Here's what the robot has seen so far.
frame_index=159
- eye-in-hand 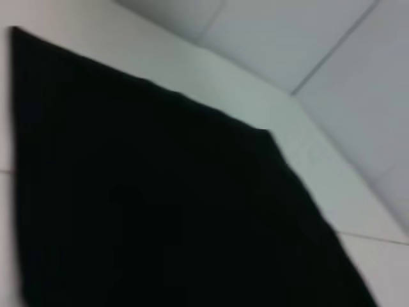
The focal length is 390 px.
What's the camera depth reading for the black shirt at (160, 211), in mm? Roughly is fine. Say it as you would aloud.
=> four hundred nine millimetres
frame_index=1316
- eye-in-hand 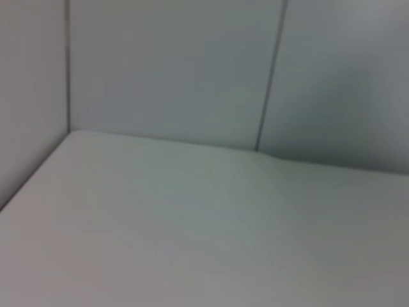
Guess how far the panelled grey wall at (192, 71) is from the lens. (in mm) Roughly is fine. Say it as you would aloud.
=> seven hundred forty-nine millimetres
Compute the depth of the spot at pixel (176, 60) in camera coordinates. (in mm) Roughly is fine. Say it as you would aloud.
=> seven hundred forty-one millimetres
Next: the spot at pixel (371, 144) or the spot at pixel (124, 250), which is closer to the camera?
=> the spot at pixel (124, 250)
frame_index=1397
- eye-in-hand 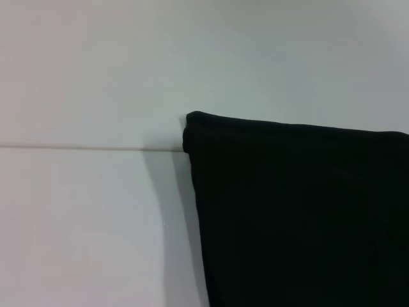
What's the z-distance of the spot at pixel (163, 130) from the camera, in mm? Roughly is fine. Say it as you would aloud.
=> three hundred thirty-one millimetres
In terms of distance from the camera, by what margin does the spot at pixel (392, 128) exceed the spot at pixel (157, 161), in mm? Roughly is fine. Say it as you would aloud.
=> one hundred fifteen millimetres
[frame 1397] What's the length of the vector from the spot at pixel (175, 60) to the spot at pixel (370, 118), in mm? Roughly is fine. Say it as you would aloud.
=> two hundred nineteen millimetres
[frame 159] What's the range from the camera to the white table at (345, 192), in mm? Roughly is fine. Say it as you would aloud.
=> eight hundred forty-four millimetres
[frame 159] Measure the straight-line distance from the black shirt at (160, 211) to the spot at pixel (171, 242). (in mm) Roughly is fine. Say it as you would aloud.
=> thirty-nine millimetres
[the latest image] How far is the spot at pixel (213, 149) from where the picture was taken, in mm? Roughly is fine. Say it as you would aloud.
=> three hundred fifteen millimetres
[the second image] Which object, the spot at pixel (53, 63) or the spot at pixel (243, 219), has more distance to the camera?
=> the spot at pixel (53, 63)
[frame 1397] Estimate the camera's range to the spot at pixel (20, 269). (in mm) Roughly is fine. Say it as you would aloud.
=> two hundred twenty-one millimetres
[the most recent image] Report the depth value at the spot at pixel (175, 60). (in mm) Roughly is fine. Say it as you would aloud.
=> four hundred nineteen millimetres
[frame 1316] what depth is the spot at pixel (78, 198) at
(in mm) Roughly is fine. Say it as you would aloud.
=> five hundred forty-nine millimetres
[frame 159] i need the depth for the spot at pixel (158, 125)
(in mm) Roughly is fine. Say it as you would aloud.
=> five hundred thirty-seven millimetres
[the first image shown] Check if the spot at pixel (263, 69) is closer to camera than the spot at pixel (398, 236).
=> no
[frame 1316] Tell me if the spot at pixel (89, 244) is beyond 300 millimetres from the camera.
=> yes
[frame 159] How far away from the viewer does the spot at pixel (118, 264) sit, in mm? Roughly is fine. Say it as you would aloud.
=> three hundred twenty-four millimetres
